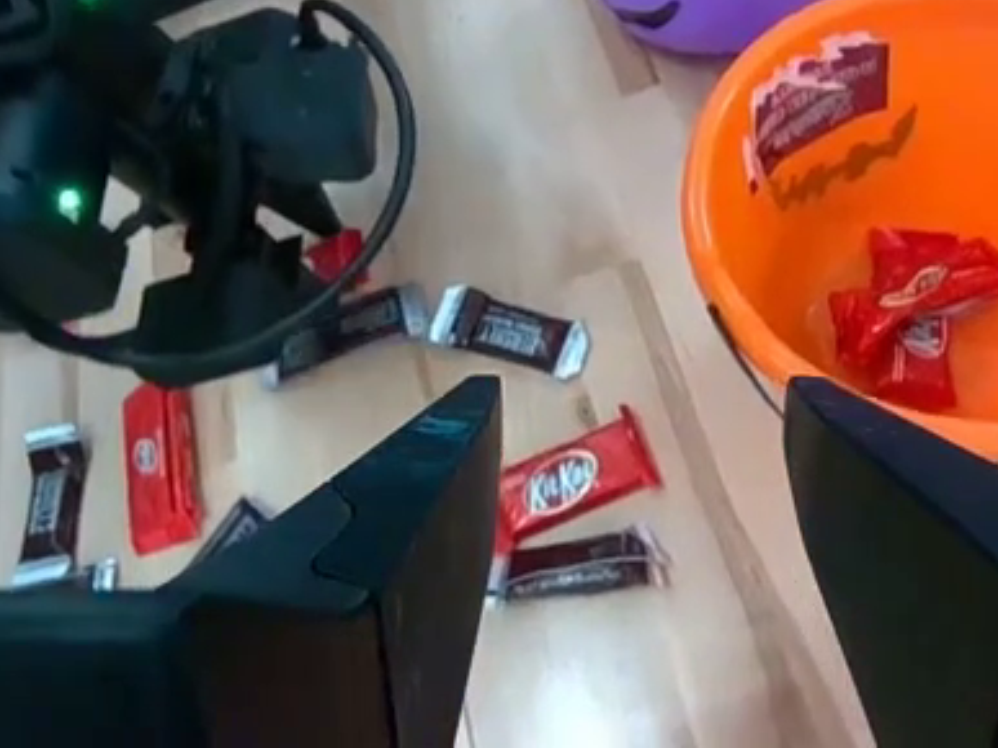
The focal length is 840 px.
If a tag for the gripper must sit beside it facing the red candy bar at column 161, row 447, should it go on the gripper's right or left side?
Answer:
left
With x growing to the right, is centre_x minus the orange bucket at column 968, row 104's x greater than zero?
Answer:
no
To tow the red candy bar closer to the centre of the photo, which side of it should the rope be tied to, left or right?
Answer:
right
